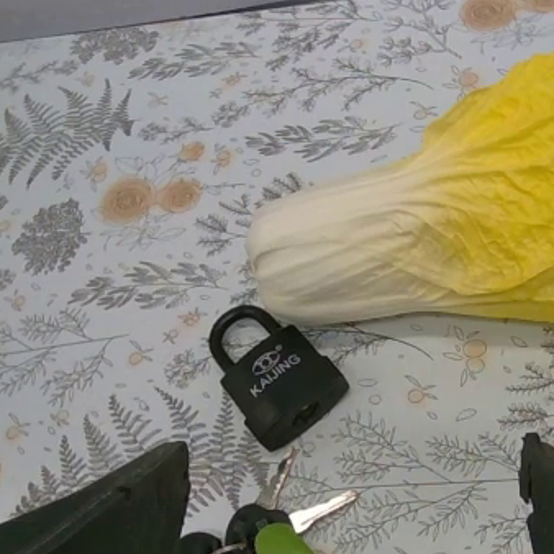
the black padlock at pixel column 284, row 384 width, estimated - 51 mm.
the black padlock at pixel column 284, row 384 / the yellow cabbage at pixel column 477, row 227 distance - 127 mm.
